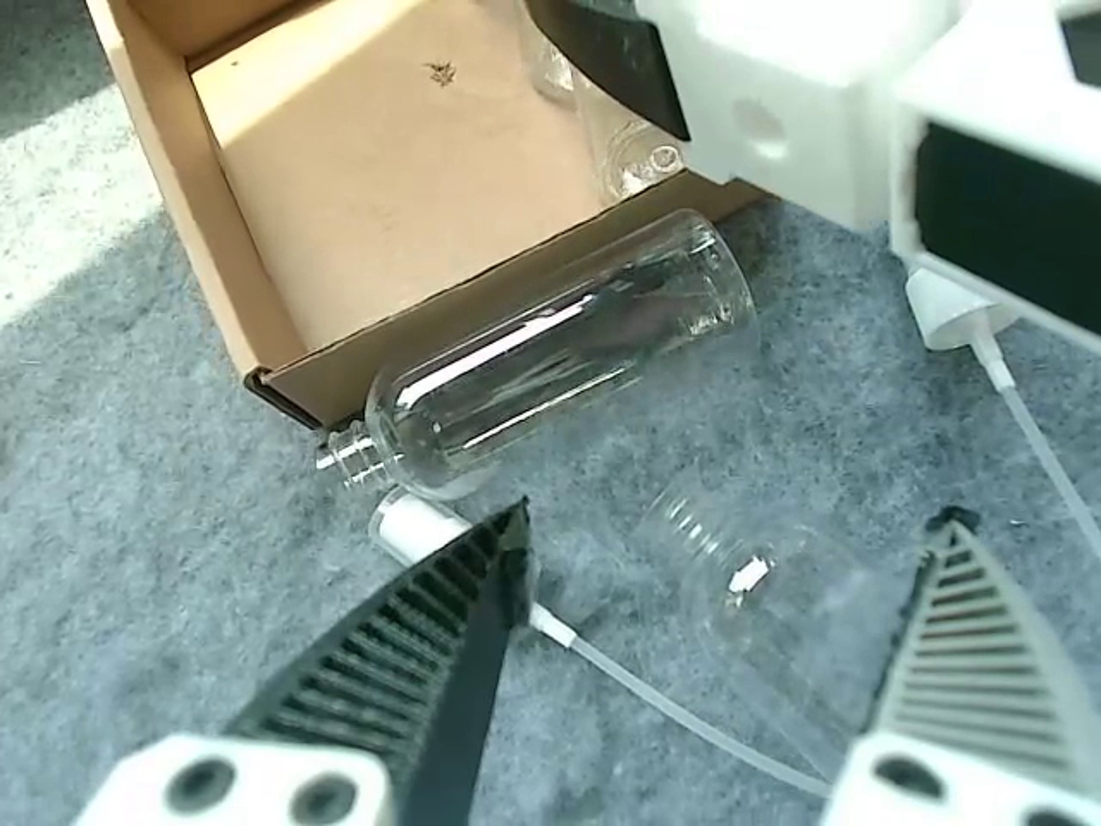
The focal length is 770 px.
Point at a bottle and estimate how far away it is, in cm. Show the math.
Location: (666, 288)
Edges: (343, 469), (738, 266)
Span in the image = √((738 - 343)² + (469 - 266)²) = 444 px
Physical span ≈ 10.8 cm
Distance from the camera = focal length × physical span / span in the image = 770 × 10.8 / 444 = 18.7 cm
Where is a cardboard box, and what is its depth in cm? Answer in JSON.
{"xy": [375, 190], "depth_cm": 24.0}
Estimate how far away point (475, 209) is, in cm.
23.3
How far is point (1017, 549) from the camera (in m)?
0.186
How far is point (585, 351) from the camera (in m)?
0.194
